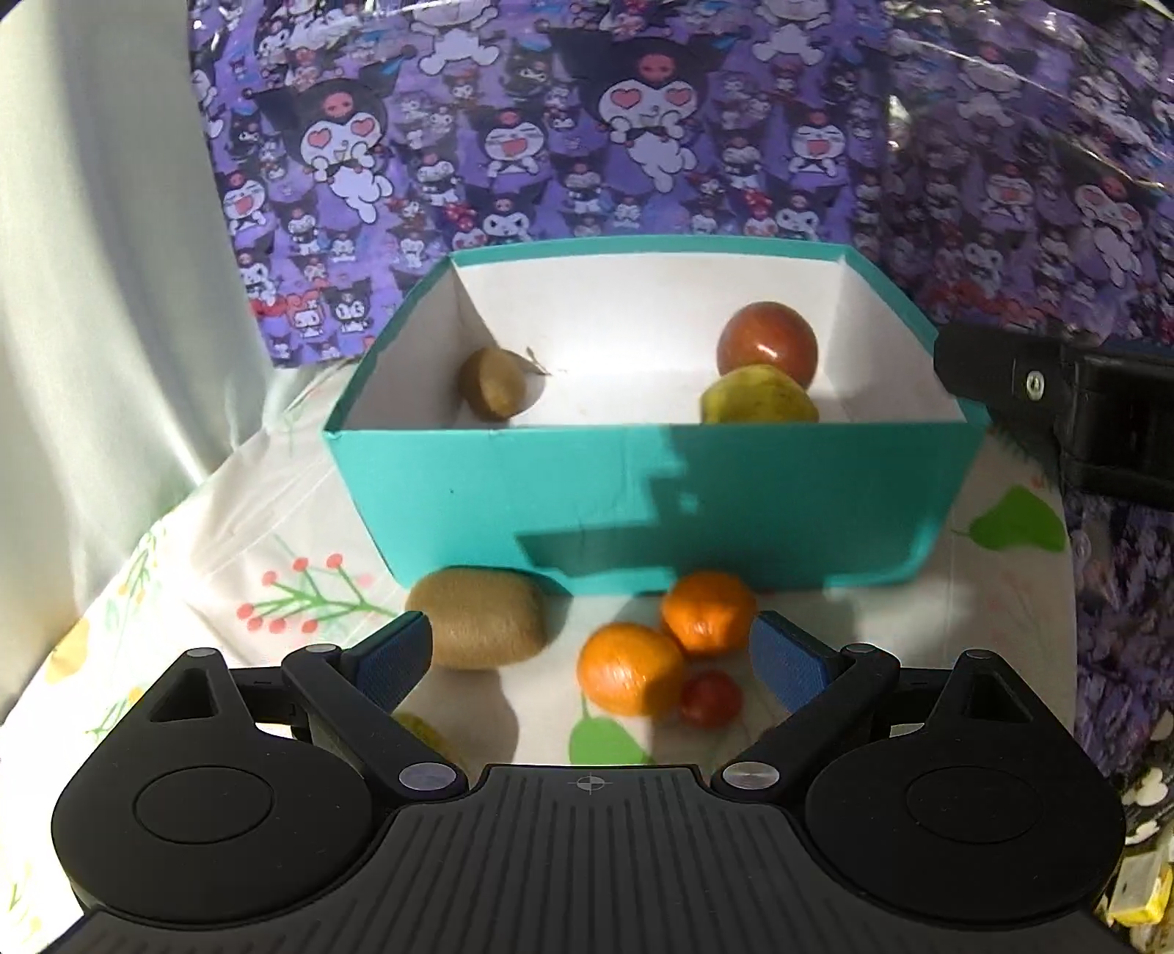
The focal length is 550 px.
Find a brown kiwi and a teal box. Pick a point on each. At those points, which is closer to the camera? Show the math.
Brown kiwi: pixel (491, 379), depth ~ 36.7 cm
Teal box: pixel (605, 488), depth ~ 21.6 cm
Comparison: 21.6 < 36.7
Answer: teal box
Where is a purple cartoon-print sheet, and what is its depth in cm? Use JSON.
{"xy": [373, 140], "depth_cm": 29.5}
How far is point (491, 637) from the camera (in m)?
0.23
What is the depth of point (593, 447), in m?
0.20
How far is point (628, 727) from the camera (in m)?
0.22
